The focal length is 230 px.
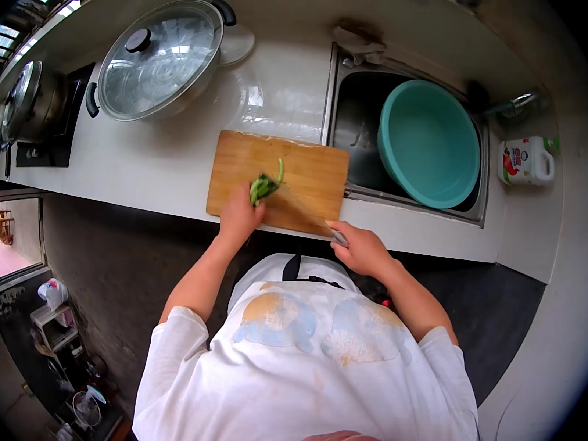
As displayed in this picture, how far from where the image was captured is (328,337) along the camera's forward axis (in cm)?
24.1

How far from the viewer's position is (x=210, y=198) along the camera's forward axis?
0.491 metres

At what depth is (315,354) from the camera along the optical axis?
0.696ft

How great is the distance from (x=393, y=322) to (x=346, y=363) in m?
0.094

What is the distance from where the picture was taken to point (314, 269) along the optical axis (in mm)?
436

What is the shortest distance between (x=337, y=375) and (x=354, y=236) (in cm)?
23.9

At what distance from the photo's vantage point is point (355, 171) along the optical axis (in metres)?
0.713

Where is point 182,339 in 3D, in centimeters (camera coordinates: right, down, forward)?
(-15.1, 16.5, 25.0)

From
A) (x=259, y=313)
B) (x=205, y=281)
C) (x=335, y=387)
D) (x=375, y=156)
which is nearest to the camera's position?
(x=335, y=387)

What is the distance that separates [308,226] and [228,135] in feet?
0.924

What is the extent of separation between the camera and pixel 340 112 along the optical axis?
679mm

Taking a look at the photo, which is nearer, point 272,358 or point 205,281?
point 272,358

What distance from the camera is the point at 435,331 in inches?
10.69

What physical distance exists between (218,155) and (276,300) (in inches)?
14.00

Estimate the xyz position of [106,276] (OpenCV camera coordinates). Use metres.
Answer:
(-1.407, 0.427, 1.220)

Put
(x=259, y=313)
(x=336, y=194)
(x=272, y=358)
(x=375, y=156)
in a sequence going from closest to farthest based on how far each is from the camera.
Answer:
(x=272, y=358) < (x=259, y=313) < (x=336, y=194) < (x=375, y=156)

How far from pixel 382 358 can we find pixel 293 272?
0.222m

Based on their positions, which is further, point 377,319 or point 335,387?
point 377,319

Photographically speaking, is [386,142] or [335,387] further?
[386,142]

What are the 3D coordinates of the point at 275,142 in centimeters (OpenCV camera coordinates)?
(-4.0, -17.4, 47.9)

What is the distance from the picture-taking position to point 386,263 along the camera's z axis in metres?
0.362

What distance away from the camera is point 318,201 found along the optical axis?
0.502m

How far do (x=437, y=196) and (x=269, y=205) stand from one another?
46.4 centimetres
